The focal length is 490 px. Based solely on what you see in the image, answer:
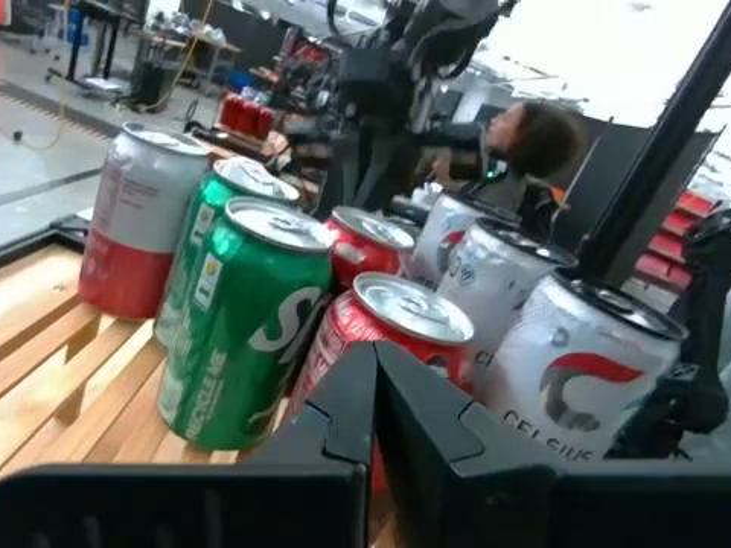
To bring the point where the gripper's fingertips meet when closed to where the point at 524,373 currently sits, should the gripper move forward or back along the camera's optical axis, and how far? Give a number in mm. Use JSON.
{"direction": "forward", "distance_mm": 84}

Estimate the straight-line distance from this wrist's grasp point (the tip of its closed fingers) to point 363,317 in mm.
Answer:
89

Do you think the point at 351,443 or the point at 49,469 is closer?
the point at 49,469

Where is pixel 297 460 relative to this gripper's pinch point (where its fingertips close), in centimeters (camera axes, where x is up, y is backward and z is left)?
(-0.2, 5.3, 1.0)

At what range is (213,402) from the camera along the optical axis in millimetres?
231

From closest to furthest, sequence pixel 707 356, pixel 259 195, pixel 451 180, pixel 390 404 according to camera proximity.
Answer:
pixel 390 404
pixel 259 195
pixel 451 180
pixel 707 356

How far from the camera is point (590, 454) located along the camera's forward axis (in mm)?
192

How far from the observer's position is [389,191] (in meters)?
0.430

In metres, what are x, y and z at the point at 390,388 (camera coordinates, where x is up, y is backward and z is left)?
(-0.020, -0.084, -0.004)

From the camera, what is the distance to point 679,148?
2.034 feet

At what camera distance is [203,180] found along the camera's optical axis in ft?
0.925

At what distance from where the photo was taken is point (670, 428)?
0.780 metres

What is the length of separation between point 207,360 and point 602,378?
0.535 ft

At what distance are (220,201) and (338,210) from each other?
72 mm

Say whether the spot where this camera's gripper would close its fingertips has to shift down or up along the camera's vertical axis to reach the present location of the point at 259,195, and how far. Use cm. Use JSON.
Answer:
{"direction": "up", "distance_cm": 6.4}

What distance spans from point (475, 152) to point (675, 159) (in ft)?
1.187

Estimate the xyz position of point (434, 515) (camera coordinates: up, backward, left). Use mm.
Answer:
(-31, -65, -9)

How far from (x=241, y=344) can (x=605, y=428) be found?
0.494 ft

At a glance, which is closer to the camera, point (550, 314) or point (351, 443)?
point (351, 443)

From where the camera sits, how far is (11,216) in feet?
7.947

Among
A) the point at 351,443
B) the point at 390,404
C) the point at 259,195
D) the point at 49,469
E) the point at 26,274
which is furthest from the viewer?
the point at 26,274

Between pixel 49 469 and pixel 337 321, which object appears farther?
pixel 337 321

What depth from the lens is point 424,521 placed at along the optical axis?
69mm

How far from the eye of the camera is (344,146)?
434 millimetres

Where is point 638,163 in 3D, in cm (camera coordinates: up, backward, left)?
(13.8, -63.7, -33.9)

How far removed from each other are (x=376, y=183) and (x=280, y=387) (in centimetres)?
22.7

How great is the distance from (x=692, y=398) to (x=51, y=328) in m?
0.834
